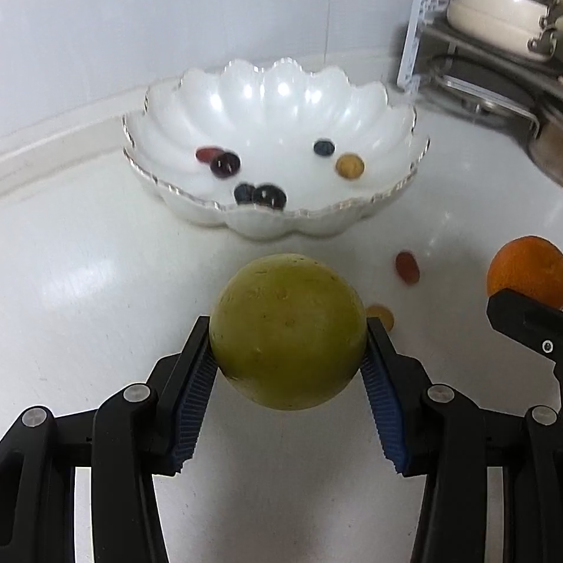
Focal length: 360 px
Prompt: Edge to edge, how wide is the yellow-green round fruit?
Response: About 4.4 cm, judging by the image.

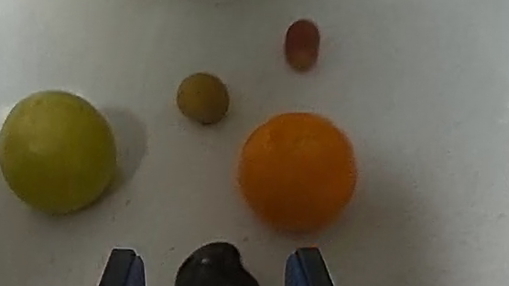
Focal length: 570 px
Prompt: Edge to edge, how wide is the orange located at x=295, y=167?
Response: About 4.3 cm, judging by the image.

